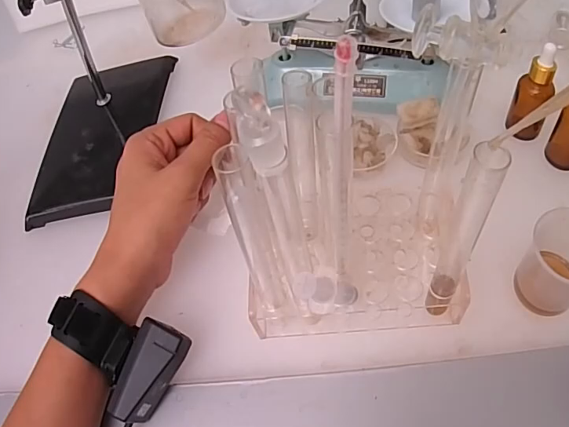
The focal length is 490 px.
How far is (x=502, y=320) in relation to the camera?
1.000ft

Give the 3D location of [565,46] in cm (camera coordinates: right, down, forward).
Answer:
(29.6, -20.4, 45.6)

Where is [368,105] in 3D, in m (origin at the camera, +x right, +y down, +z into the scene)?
(0.070, -0.095, 0.415)

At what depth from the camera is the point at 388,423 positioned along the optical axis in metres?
0.283

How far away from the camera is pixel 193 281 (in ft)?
1.169

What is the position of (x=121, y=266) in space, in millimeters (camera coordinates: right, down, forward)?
(-108, 30, 305)

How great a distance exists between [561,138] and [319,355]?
0.852 feet

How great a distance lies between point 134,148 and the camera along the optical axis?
13.43 inches

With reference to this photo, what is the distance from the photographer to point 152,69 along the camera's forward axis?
0.497 meters

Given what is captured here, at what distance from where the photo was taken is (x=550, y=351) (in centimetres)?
29.0

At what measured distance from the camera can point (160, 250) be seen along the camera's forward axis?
1.050 feet

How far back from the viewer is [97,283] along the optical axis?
30.1 cm

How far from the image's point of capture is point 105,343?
0.300 metres
